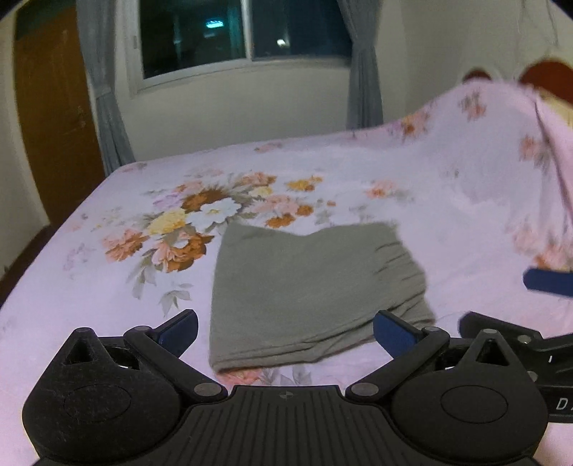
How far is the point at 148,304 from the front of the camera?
15.32 inches

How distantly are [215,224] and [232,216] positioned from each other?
45 millimetres

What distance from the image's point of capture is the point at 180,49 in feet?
4.57

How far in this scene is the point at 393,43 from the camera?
147.5 centimetres

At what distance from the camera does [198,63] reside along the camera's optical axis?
1.48m

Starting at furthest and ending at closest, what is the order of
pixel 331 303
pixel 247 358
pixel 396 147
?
pixel 396 147
pixel 331 303
pixel 247 358

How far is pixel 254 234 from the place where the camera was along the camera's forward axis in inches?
17.03

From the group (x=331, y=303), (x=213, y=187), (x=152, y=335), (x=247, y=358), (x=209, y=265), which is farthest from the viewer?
(x=213, y=187)

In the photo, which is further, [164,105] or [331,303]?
[164,105]

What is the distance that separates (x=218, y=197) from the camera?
0.68 m

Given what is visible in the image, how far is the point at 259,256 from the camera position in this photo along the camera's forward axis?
1.316 ft

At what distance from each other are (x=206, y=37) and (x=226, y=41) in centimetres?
14.9

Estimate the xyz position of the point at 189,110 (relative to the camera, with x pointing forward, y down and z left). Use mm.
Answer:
(1606, -956, 681)

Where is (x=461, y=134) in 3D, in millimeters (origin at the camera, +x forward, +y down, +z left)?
(631, -345, -528)

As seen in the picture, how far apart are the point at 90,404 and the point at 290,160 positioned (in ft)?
2.98

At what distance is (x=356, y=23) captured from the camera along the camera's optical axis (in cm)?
132.4

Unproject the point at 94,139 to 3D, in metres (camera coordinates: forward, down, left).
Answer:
(1.496, -0.814, 1.440)

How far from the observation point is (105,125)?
1.38 m

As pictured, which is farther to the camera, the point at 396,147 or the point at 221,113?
the point at 221,113

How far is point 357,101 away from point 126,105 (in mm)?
1662

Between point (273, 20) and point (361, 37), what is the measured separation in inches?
24.82

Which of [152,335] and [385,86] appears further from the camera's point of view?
[385,86]

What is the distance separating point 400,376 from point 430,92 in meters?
2.00
